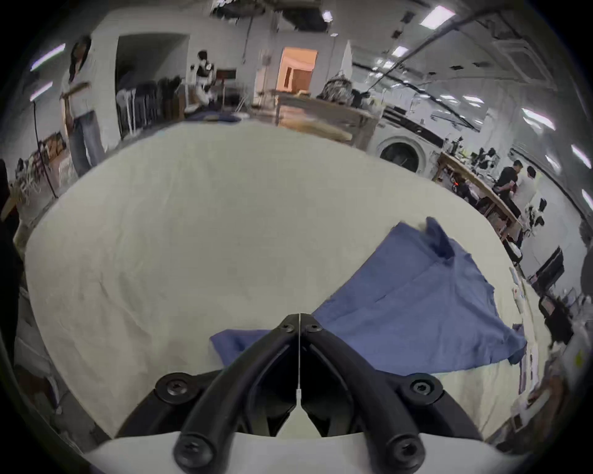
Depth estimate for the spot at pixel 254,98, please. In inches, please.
168.0 inches.
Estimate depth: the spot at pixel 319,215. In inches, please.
12.4 inches from the camera.
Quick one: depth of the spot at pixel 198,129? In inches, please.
Roughly 21.0 inches from the viewpoint.
